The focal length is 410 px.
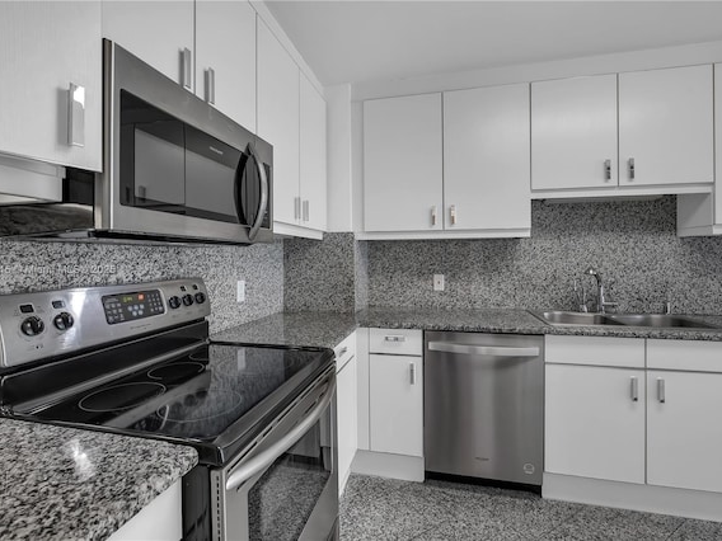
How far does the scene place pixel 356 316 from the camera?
7.85 feet

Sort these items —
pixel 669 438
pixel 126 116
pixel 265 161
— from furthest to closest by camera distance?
1. pixel 669 438
2. pixel 265 161
3. pixel 126 116

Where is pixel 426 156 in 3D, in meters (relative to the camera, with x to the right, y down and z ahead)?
(0.40, -0.69, 2.45)

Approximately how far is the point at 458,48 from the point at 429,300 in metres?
1.49

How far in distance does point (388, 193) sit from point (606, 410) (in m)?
1.63

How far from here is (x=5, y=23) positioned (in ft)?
2.14

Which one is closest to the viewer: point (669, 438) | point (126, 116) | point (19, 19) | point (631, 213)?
point (19, 19)

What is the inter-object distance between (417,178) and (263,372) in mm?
1649

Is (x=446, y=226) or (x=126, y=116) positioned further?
(x=446, y=226)

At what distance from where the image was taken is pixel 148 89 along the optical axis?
0.90 metres

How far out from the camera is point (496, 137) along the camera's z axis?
7.70 feet

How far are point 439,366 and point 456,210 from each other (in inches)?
36.2

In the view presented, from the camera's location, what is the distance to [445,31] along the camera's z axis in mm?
1936

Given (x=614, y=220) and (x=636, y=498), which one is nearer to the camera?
(x=636, y=498)

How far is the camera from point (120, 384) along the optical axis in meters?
1.11

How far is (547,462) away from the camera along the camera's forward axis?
6.68ft

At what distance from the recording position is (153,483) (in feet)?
2.00

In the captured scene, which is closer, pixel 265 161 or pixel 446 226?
pixel 265 161

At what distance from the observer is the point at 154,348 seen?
1305mm

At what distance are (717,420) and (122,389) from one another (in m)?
2.39

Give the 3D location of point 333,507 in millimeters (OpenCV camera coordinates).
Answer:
(-98, 847, 1448)

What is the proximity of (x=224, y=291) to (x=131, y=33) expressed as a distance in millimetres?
1180

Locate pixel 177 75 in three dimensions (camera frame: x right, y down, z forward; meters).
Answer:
(-0.51, -0.54, 1.12)
